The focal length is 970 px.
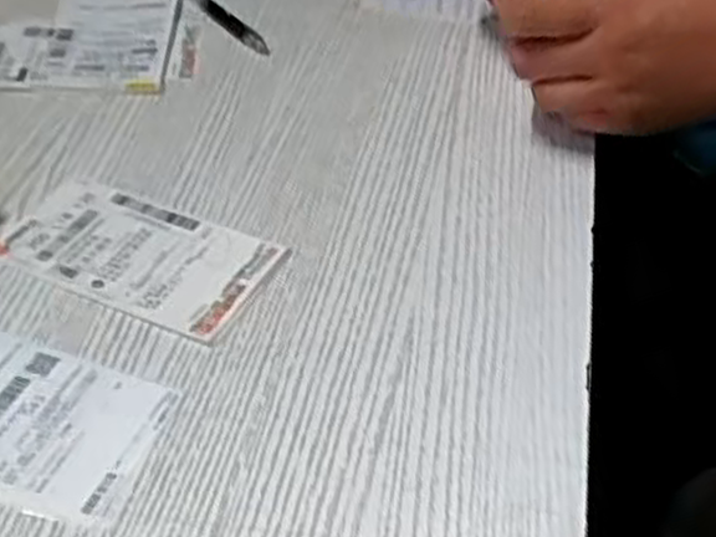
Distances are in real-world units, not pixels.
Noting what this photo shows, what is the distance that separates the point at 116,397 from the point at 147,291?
66 millimetres

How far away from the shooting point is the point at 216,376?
0.428 metres

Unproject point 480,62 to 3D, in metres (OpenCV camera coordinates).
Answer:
(0.082, -0.137, 0.656)

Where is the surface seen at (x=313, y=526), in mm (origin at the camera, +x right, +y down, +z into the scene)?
(-17, 100, 370)

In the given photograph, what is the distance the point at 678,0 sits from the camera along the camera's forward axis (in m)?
0.510

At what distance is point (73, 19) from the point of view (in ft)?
2.120

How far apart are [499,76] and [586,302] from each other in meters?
0.219

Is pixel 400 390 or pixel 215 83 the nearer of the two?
pixel 400 390

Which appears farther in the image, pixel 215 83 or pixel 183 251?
pixel 215 83

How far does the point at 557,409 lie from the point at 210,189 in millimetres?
223

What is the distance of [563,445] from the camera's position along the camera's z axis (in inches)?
15.94

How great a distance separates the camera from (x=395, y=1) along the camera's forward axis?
69.1 centimetres

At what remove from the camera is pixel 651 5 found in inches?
20.04

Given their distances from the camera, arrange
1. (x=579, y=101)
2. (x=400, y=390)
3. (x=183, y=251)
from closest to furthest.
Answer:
(x=400, y=390), (x=183, y=251), (x=579, y=101)

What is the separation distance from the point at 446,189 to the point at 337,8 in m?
0.210

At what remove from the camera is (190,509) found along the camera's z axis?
375 mm

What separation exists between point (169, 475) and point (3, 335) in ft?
0.368

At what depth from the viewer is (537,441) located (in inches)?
16.03

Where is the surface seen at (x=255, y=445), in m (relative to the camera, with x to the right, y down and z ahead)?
(-0.043, 0.074, 0.400)

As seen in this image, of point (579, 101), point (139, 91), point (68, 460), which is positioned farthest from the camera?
point (139, 91)

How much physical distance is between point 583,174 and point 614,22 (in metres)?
0.088

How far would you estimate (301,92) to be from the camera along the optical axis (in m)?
0.603

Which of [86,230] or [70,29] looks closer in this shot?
[86,230]
